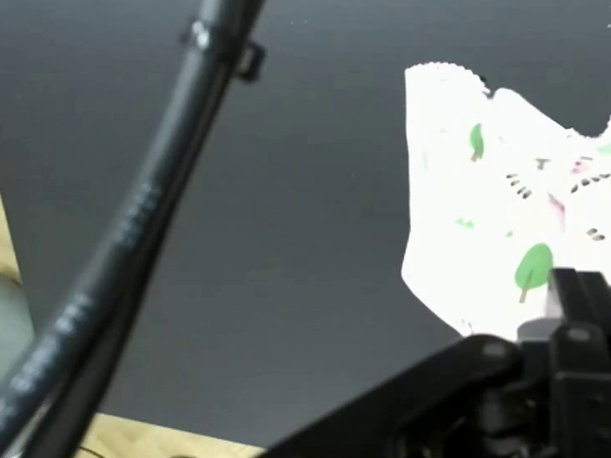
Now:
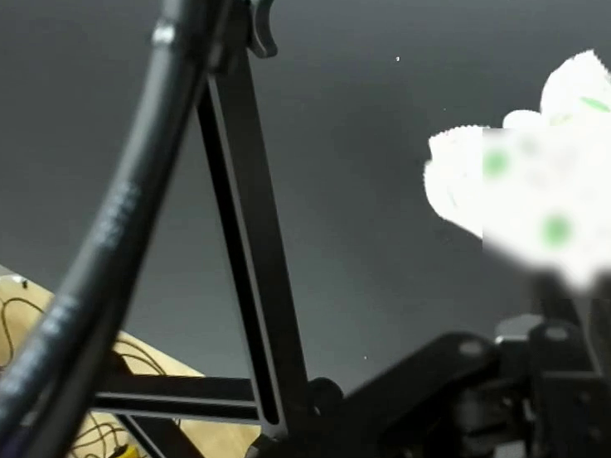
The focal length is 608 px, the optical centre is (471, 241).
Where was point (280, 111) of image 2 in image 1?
[391, 190]
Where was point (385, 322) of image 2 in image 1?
hidden
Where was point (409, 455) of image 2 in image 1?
on the gripper
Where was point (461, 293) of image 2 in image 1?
hidden
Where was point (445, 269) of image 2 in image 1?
hidden
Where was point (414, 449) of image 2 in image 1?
on the gripper
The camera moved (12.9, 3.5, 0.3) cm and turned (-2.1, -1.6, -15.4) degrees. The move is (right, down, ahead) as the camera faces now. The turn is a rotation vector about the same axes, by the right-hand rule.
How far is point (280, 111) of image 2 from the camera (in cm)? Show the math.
Match in image 1: (391, 190)
Lens distortion: small
Corrected for the turn = (391, 190) rotated by (2.1, 1.6, 15.4) degrees = (427, 151)
Parallax in x = 427 − 280 = 147 px
Pixels from centre = 427 − 471 = -44 px
Depth = (focal length × move right − pixels from centre × move ahead) / parallax = (608 × 12.9 − (-44) × 0.3) / 147 = (7843.2 − (-13.2)) / 147 = 7856.4 / 147 = 53.4 cm
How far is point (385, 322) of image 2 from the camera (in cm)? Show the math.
Match in image 1: hidden, so can't triangulate
Estimated depth ≈ 58.2 cm
